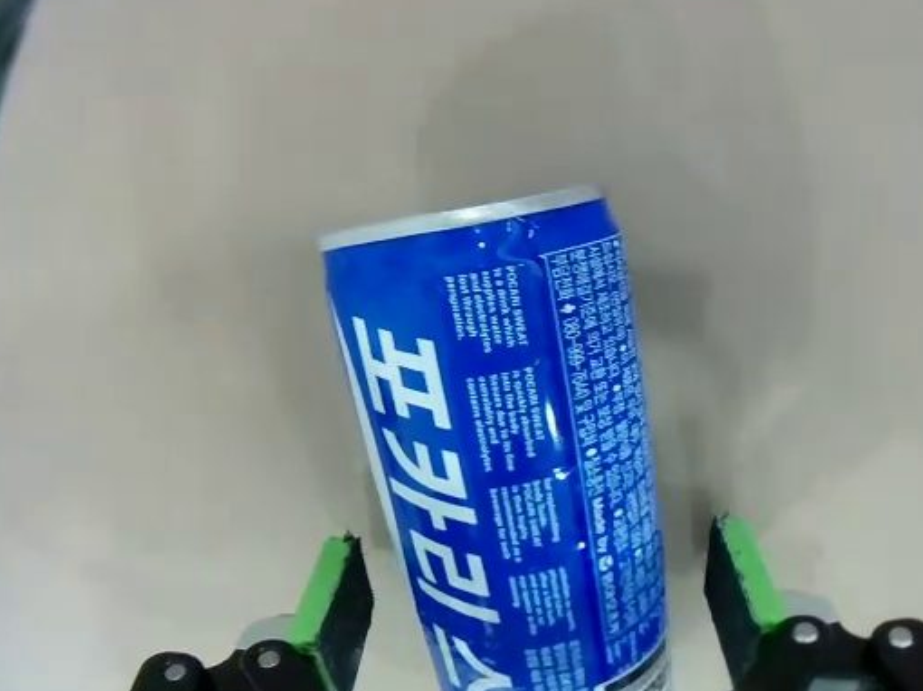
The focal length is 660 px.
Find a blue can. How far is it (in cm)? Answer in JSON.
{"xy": [504, 438], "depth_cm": 9.8}
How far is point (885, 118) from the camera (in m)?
0.13
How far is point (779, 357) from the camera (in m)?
0.15
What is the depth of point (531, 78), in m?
0.13
